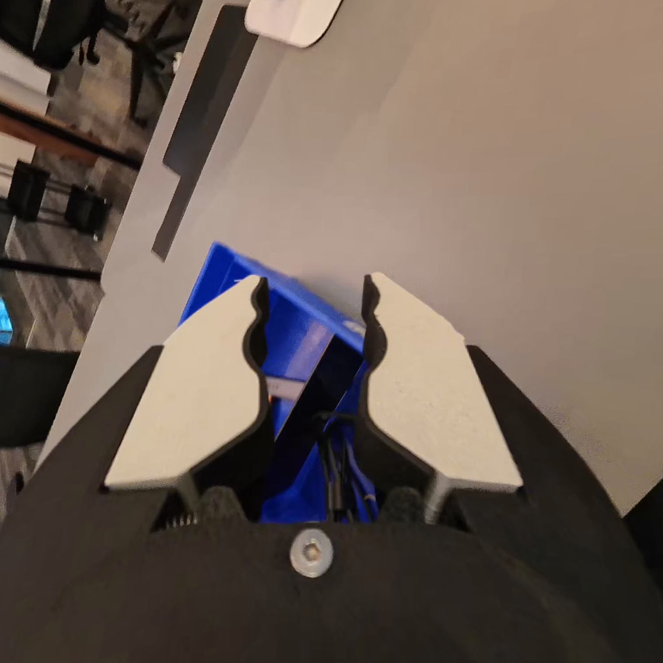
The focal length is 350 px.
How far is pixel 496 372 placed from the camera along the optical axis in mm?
86

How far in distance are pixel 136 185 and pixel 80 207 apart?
6.626 feet

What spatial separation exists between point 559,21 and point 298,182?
25.7 centimetres

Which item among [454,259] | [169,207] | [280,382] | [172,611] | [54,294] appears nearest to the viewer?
[172,611]

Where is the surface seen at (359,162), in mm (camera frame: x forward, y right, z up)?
(351, 27, 174)

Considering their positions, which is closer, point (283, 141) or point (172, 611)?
point (172, 611)

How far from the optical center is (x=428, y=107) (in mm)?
313

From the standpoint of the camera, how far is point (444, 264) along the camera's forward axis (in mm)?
302

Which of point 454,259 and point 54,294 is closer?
point 454,259

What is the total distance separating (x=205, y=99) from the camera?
500mm

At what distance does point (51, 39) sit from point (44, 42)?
56 mm

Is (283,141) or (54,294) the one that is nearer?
(283,141)

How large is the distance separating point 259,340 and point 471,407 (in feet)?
0.189

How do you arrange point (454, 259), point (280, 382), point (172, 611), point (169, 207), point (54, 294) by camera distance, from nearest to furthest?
point (172, 611)
point (454, 259)
point (280, 382)
point (169, 207)
point (54, 294)

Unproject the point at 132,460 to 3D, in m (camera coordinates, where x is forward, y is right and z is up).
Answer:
(0.065, -0.037, -0.023)

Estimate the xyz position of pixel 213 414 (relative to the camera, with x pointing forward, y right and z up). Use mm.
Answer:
(74, -25, -17)

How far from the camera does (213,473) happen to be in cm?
6.6

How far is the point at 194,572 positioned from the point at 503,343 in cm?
27.3

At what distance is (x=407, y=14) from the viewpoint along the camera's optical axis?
0.326m

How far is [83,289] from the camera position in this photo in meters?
2.280

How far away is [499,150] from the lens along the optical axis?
11.01 inches

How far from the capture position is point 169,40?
5.175 ft

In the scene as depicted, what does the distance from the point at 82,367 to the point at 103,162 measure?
222.0 cm
